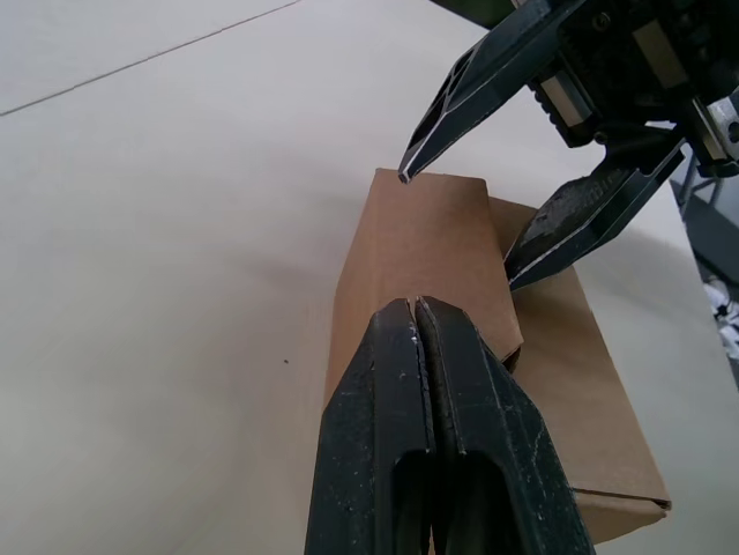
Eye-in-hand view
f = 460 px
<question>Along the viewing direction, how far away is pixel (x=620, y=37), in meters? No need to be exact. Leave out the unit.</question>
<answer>0.12</answer>
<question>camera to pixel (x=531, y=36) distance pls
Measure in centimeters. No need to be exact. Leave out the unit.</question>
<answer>11</answer>
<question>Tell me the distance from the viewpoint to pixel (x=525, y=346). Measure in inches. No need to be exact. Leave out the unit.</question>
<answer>4</answer>
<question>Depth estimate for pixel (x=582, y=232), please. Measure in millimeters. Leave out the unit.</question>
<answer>123</answer>
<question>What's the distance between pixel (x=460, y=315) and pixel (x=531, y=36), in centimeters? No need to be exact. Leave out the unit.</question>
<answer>8</answer>
